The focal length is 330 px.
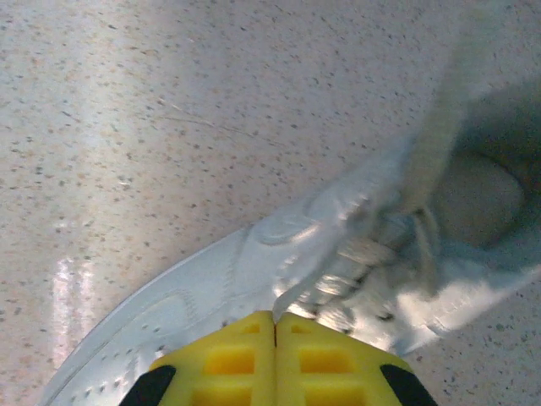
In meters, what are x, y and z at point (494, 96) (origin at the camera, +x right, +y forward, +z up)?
(0.161, 0.238, 0.080)

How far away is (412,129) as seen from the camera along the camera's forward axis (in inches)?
9.17

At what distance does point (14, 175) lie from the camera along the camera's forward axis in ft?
0.680

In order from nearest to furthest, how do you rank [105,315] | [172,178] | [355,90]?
[105,315] < [172,178] < [355,90]

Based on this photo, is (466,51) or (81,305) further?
(466,51)

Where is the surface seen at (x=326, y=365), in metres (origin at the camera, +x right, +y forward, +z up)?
(0.012, 0.072, -0.035)

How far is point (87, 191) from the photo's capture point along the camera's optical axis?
20.7 centimetres

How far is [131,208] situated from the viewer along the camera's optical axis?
20.5 centimetres

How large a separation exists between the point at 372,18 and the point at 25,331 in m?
0.319

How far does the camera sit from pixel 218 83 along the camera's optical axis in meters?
0.236

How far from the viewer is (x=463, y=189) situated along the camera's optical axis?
22.1 centimetres

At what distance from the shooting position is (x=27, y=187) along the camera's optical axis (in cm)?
20.6

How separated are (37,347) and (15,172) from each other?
108 mm

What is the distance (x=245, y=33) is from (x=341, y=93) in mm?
87

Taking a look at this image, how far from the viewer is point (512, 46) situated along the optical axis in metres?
0.261

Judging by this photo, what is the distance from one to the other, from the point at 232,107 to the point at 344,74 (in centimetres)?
8.8

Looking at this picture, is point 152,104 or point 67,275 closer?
point 67,275
